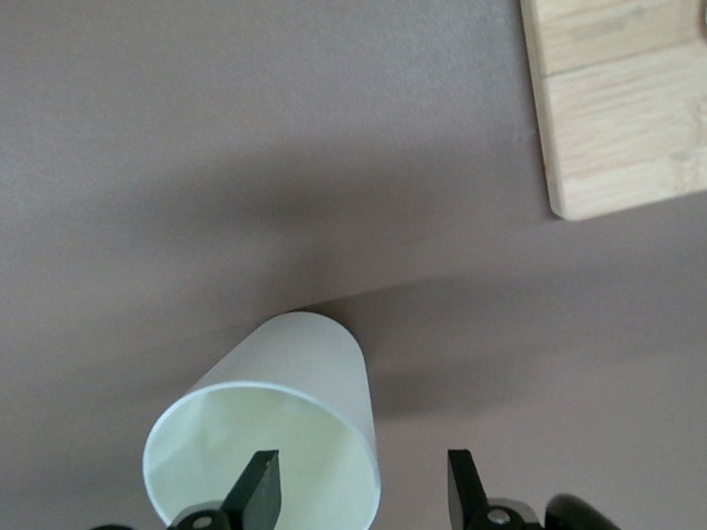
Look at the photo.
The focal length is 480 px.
fingertips—the cup at pixel (201, 442) distance? I need it in mm. Number only.
Answer:
64
fingertips—the wooden cutting board at pixel (654, 113) distance? I need it in mm. Number only.
Answer:
170
